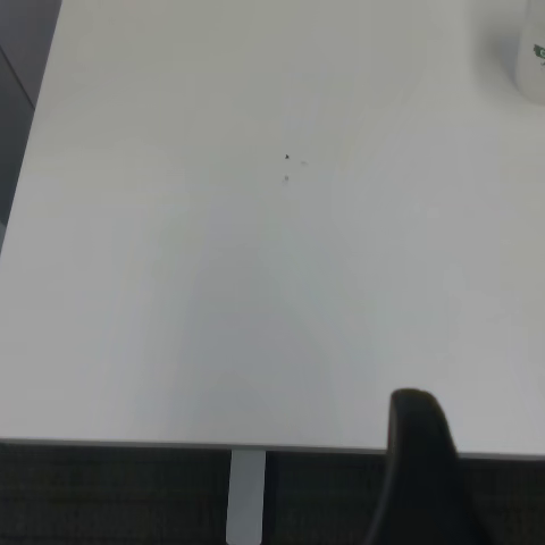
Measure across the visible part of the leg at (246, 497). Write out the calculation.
Physical size ≈ 6.4 cm
Endpoints: (229, 496), (263, 498)
Size in pixels = √((263 − 229)² + (498 − 496)²) = 34 px
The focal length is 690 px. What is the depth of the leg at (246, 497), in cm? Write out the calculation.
Depth = focal length × physical size ÷ size in pixels = 690 × 6.4 ÷ 34 = 129.9 cm
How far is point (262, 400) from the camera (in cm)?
48.9
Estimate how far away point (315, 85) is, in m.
0.604
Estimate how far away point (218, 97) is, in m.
0.605
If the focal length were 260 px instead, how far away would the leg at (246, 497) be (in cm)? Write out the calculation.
Depth = focal length × physical size ÷ size in pixels = 260 × 6.4 ÷ 34 = 48.9 cm
